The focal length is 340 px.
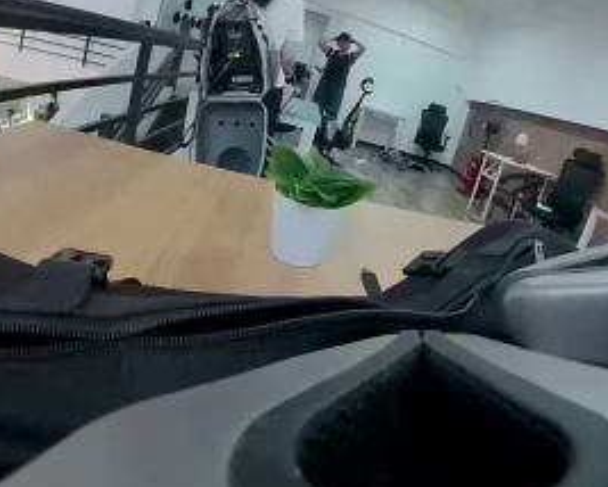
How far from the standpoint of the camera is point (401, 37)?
4.623 meters

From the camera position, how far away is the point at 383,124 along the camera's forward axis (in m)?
5.201

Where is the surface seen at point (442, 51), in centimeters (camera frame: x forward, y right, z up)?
(460.5, 211.1, 308.6)

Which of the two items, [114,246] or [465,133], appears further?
[465,133]

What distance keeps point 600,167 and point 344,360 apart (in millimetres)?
3735

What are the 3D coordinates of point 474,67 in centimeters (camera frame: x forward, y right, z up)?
(461.8, 269.7, 287.9)

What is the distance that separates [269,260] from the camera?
0.486 meters

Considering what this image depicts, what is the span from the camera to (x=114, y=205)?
0.509 meters

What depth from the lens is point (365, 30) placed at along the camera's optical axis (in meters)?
4.650

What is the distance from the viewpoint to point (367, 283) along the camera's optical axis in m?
0.481

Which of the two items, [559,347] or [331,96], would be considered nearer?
[559,347]

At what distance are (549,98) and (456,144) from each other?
2082 mm

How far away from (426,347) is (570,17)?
471.2cm

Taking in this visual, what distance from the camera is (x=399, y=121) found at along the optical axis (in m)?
5.141

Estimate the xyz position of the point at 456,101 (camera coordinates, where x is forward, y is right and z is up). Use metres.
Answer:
(4.887, 2.430, 2.318)

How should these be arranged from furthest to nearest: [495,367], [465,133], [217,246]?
[465,133]
[217,246]
[495,367]

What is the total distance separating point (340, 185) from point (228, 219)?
8.33 inches

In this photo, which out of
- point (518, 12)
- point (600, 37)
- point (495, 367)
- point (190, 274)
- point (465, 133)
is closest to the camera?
point (495, 367)

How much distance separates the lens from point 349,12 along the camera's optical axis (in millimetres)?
4590

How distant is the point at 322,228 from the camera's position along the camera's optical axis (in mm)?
451

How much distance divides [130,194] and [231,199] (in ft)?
0.553

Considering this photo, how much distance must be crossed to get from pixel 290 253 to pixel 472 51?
5769 mm

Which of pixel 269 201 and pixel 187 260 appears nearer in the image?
pixel 187 260
